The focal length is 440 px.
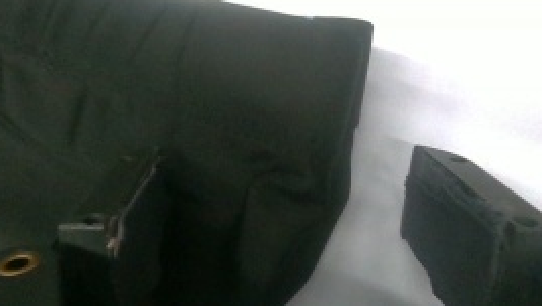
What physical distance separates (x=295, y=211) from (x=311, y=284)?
0.017 metres

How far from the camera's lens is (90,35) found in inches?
6.20

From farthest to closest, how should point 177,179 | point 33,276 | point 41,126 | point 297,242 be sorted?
point 41,126 → point 177,179 → point 297,242 → point 33,276

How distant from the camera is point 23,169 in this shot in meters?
0.145

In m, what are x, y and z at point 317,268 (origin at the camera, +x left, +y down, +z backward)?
(-0.010, 0.025, -0.098)

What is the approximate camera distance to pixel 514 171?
11.6 cm

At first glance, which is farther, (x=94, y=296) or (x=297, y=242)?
(x=297, y=242)

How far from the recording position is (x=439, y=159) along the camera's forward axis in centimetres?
8.8

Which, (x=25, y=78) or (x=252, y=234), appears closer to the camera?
(x=252, y=234)

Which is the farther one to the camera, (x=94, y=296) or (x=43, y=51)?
(x=43, y=51)

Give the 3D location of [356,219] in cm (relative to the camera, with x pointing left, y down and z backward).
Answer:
(-1.9, 1.5, -10.0)

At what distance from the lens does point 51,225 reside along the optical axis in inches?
5.12

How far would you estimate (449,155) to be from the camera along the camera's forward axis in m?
0.090

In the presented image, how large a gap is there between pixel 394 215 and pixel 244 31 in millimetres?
69

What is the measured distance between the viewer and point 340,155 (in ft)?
0.340

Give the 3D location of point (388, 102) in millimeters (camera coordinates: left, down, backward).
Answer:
(-31, -13, -119)

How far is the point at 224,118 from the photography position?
12.7 cm

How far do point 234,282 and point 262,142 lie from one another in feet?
0.120

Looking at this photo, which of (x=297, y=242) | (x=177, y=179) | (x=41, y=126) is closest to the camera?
(x=297, y=242)

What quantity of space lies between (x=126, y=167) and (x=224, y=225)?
0.101 ft

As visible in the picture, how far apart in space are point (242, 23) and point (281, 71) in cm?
2.4

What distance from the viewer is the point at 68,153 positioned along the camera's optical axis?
14.4cm

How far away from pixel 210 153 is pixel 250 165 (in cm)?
1.5
